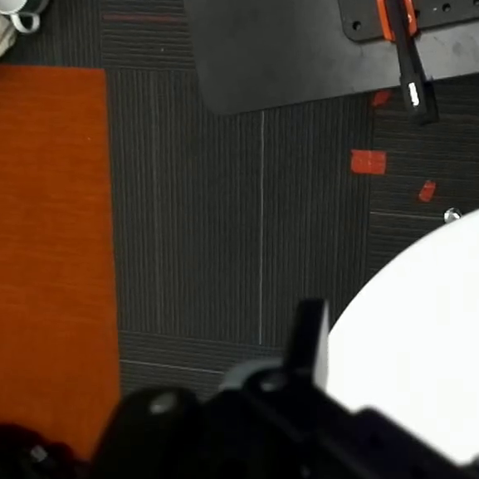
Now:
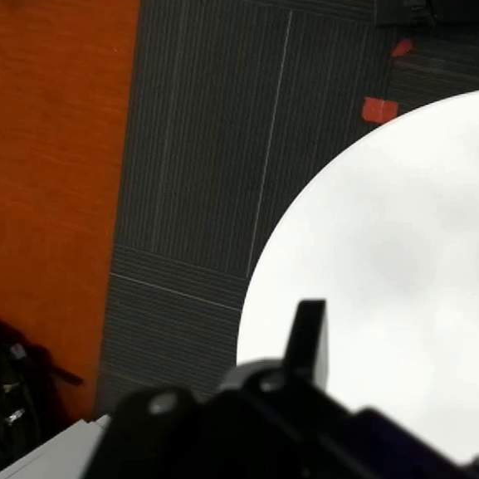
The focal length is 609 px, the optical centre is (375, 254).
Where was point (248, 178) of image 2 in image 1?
[246, 246]
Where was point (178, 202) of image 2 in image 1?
[178, 280]
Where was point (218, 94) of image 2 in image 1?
[202, 167]
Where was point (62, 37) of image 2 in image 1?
[31, 133]
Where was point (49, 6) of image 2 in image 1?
[12, 103]
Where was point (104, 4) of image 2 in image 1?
[69, 94]
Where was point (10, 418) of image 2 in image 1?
out of view
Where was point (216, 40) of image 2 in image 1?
[190, 114]
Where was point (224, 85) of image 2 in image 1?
[206, 158]
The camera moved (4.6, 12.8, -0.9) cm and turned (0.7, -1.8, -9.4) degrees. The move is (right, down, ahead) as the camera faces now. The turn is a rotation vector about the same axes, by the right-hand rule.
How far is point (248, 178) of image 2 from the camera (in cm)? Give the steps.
Match in image 1: (246, 246)
Lens distortion: small
With the camera's turn undone = (246, 246) rotated by (-0.7, 1.8, 9.4) degrees = (268, 234)
Parallax in y = 234 - 178 = 56 px
Pixels from centre = 234 - 254 = -20 px
Depth = (focal length × move down - pixels from centre × move ahead) / parallax = (609 × 12.8 - (-20) × (-0.9)) / 56 = (7795.2 - 18) / 56 = 7777.2 / 56 = 138.9 cm
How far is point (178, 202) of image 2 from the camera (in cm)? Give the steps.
Match in image 1: (178, 280)
Lens distortion: small
With the camera's turn undone = (178, 280) rotated by (-0.7, 1.8, 9.4) degrees = (197, 256)
Parallax in y = 256 - 202 = 54 px
Pixels from centre = 256 - 254 = 2 px
Depth = (focal length × move down - pixels from centre × move ahead) / parallax = (609 × 12.8 - 2 × (-0.9)) / 54 = (7795.2 - (-1.8)) / 54 = 7797 / 54 = 144.4 cm
